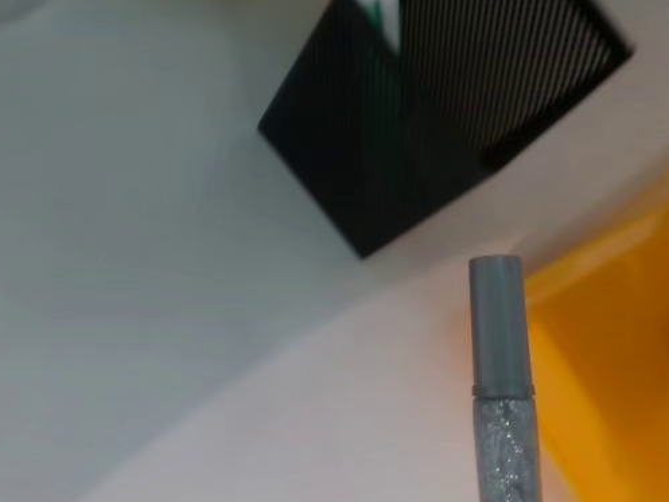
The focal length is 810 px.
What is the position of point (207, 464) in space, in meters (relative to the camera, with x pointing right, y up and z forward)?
(-0.046, -0.078, 0.299)

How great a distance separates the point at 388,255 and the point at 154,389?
0.359 ft

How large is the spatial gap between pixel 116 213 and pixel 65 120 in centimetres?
4.1

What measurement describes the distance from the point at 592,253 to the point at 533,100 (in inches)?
2.75

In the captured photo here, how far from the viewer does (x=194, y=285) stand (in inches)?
12.28

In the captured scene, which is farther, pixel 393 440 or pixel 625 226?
pixel 393 440

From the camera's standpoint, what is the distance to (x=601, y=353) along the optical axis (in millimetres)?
359

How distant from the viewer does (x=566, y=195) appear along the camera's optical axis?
374mm

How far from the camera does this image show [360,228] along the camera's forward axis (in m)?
0.32

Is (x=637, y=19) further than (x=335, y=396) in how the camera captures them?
Yes

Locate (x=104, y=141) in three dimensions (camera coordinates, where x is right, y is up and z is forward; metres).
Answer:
(-0.089, 0.042, 0.313)

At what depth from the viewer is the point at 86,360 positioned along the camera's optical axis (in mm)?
294

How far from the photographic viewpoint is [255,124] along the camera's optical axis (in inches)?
13.15

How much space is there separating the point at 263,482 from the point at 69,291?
0.329 ft

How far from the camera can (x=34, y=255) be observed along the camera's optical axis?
0.972 feet

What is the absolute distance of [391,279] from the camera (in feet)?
1.11
